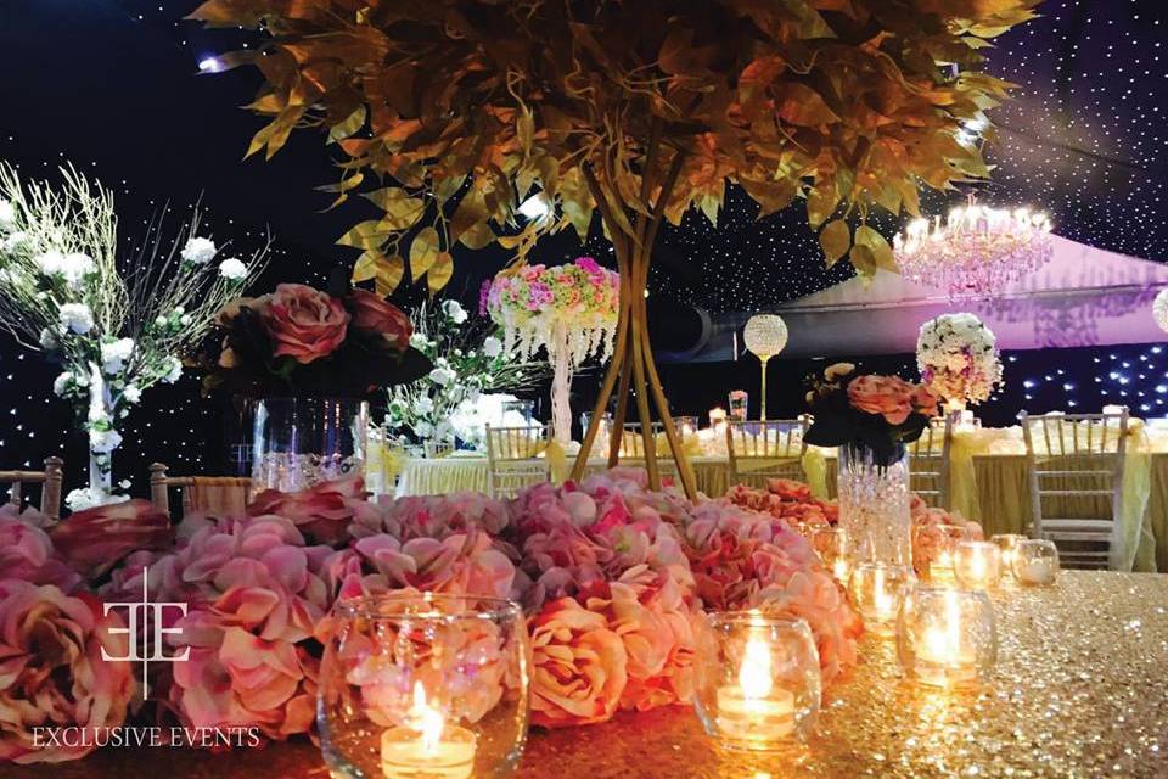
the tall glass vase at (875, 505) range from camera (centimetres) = 179
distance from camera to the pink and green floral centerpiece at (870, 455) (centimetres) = 182
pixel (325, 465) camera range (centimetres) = 135
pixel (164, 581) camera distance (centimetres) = 105
